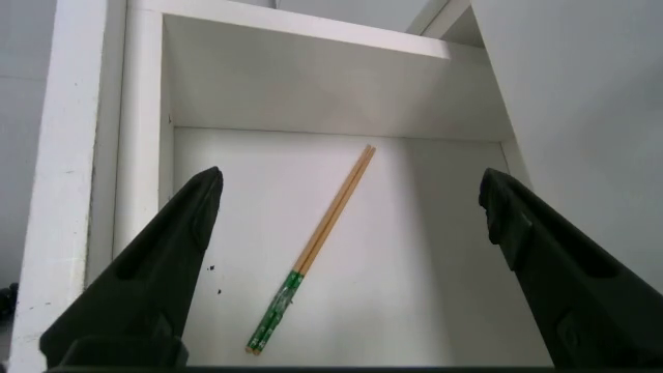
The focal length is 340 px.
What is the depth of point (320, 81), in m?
0.268
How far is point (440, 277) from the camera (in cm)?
34.3
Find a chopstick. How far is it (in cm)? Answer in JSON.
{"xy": [284, 295], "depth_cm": 28.9}
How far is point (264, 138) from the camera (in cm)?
33.3
